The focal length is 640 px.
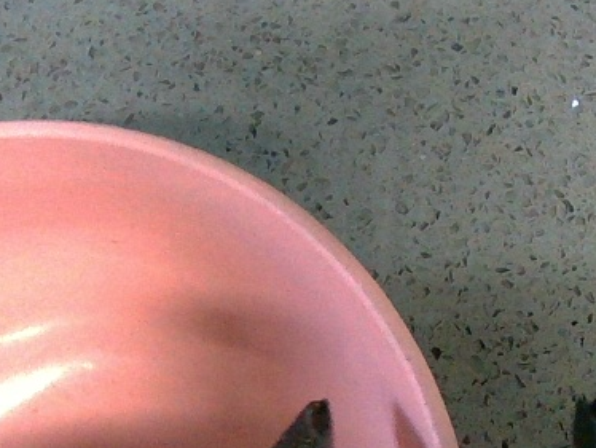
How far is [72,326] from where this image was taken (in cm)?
14.6

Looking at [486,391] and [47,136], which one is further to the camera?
[486,391]

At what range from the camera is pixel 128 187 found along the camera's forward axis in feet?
0.372

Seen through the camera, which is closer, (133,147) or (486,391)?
(133,147)

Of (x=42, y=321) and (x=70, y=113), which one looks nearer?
(x=42, y=321)

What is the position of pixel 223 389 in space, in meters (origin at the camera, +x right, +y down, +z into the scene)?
(-0.016, 0.037, 0.141)

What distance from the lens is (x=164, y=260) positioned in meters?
0.131

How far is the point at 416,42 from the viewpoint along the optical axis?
0.582ft

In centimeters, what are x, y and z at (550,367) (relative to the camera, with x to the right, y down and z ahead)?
(5.9, 3.3, 14.0)

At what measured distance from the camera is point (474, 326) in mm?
146

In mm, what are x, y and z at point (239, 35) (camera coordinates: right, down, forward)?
(-16, -53, 186)

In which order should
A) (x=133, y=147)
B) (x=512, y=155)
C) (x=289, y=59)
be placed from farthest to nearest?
(x=289, y=59)
(x=512, y=155)
(x=133, y=147)

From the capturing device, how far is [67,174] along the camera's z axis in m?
0.115

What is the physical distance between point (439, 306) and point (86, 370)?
0.083 metres

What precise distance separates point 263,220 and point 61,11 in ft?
0.428

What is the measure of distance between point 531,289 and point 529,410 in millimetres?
29

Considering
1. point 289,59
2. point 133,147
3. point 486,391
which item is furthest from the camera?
point 289,59

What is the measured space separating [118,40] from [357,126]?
7.4cm

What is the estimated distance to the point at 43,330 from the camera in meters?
0.146

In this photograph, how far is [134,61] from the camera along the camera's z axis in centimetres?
18.8

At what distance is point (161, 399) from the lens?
0.146m

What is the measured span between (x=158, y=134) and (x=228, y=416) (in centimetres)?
7.9
